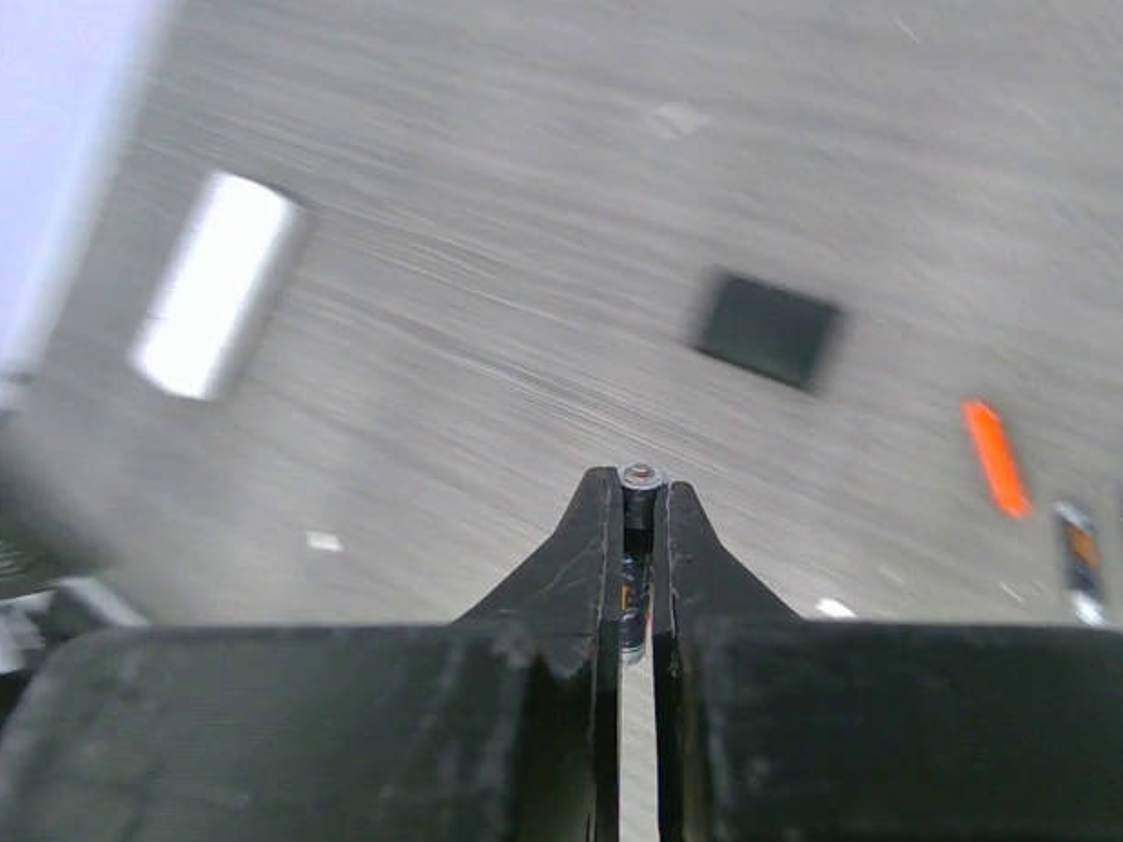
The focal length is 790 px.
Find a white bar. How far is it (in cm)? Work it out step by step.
Pixel: (214, 289)
Edge pixels: (168, 393), (260, 185)
Span in pixels = √((260 − 168)² + (393 − 185)²) = 227 px
Physical span ≈ 13.9 cm
Depth = focal length × physical span ÷ span in pixels = 790 × 13.9 ÷ 227 = 48.4 cm
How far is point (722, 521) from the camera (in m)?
0.351
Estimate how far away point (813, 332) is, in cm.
34.2
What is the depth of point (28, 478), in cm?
54.9
